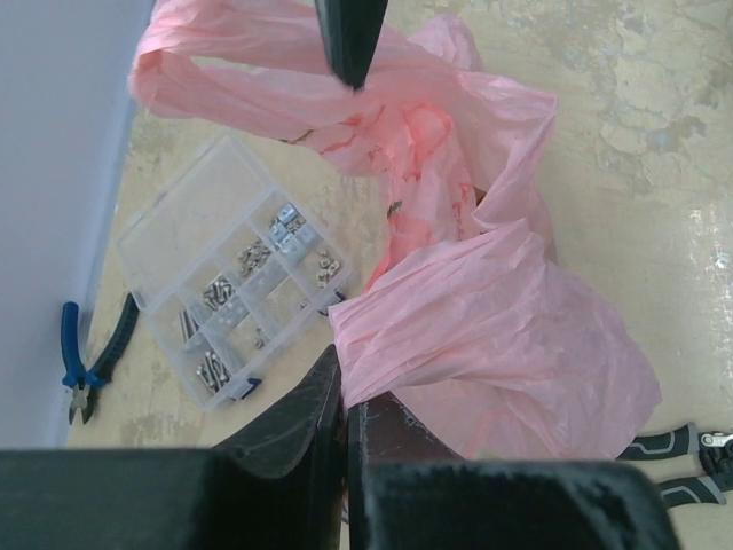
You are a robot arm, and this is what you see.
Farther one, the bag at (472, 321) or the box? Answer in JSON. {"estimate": "box"}
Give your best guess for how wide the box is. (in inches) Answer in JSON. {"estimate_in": 8}
